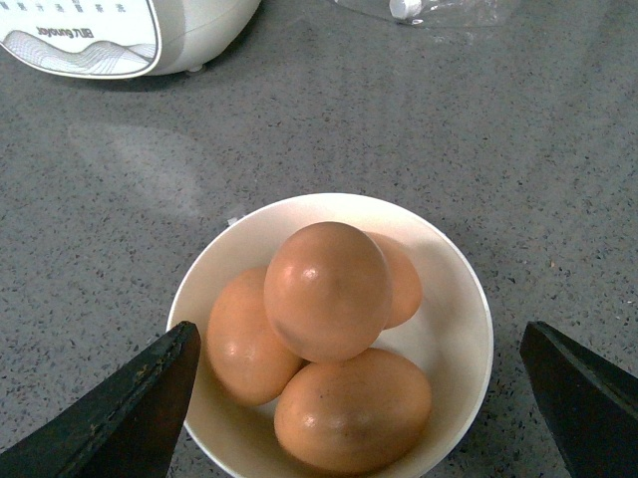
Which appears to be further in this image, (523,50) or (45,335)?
(523,50)

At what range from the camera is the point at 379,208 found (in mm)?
169

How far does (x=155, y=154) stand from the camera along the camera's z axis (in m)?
0.28

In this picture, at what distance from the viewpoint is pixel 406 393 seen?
13.0 centimetres

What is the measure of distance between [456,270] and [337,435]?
7.4cm

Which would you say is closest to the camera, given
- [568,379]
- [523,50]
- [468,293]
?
[568,379]

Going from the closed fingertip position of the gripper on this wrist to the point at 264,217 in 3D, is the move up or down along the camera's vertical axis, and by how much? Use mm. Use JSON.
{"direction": "up", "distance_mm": 34}

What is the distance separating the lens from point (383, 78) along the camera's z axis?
1.022 feet

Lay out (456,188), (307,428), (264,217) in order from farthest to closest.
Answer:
(456,188), (264,217), (307,428)

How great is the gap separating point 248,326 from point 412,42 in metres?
0.30

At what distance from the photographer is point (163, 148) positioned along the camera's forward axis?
28.1 cm

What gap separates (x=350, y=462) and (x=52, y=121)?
0.34 meters

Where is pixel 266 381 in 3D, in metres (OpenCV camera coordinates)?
(-0.019, 0.049, 0.141)

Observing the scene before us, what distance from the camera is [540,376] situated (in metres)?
0.09

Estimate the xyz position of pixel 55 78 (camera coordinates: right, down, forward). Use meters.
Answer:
(-0.237, -0.149, 0.352)

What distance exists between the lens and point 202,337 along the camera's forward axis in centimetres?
15.4

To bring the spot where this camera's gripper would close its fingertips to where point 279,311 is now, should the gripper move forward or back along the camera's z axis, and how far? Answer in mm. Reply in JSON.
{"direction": "forward", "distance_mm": 20}

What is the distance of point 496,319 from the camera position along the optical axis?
0.19 m

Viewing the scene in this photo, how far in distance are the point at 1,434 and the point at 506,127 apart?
324 millimetres

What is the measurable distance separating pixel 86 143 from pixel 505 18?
1.204 ft

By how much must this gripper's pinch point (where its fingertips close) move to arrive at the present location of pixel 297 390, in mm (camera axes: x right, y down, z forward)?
(-15, 27, 33)

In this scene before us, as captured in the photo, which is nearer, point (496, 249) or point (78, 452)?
point (78, 452)

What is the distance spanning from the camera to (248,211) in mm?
237

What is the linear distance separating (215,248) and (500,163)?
18.3 cm

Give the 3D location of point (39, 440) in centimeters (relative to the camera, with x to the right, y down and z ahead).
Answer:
(-4.5, 3.2, 6.3)

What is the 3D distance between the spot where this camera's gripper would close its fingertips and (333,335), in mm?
19
